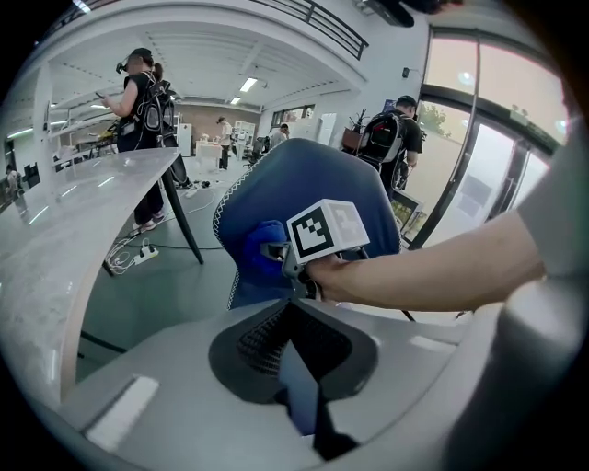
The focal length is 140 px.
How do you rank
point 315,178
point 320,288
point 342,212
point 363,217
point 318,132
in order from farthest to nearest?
point 318,132
point 363,217
point 315,178
point 320,288
point 342,212

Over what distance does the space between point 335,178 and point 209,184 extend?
308.1cm

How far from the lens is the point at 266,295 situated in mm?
375

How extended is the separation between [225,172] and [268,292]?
417.4 cm

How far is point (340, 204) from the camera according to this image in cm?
17.7

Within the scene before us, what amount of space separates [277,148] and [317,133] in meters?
2.986

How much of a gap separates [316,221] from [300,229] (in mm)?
26

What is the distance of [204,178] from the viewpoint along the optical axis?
9.640 feet

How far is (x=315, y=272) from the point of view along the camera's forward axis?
0.646ft

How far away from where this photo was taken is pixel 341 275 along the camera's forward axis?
6.90 inches

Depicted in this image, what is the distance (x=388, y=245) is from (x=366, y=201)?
13.3 centimetres

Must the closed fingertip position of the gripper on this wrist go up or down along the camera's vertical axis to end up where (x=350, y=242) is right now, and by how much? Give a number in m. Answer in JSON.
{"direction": "up", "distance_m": 0.045}

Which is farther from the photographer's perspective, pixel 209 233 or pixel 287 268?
pixel 209 233

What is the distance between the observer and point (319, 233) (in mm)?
166

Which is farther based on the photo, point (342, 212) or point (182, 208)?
point (182, 208)

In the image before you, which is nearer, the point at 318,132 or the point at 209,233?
the point at 209,233

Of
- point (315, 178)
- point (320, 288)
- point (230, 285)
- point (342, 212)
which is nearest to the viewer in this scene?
point (342, 212)

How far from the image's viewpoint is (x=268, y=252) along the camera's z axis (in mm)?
266

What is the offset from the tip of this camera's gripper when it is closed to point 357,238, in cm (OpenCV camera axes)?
(7.8, -5.0, 5.8)

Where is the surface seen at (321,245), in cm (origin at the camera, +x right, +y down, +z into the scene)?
(3.7, 1.1, 16.2)

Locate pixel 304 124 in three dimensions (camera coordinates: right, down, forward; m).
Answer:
(0.303, -2.495, 2.617)

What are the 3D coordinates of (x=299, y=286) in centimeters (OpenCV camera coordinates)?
(1.4, 8.3, 21.8)

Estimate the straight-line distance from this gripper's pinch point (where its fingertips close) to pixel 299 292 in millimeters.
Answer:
119

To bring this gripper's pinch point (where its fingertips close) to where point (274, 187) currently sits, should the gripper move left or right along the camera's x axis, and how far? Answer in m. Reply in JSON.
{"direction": "left", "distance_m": 0.039}

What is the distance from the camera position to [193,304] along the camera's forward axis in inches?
24.88

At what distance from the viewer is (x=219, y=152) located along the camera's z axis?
10.219ft

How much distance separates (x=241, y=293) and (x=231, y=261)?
663 mm
